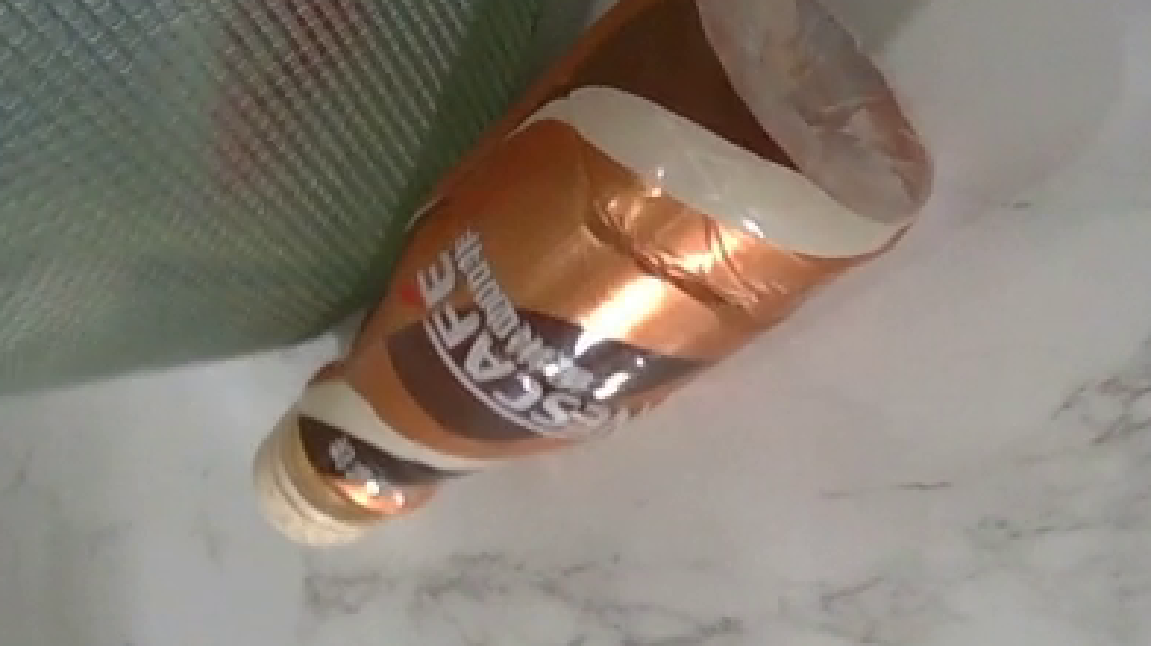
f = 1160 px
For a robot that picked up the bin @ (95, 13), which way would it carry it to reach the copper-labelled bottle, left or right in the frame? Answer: Right.
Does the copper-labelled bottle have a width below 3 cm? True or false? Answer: False.
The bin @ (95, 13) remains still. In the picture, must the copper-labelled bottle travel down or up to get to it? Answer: Up.
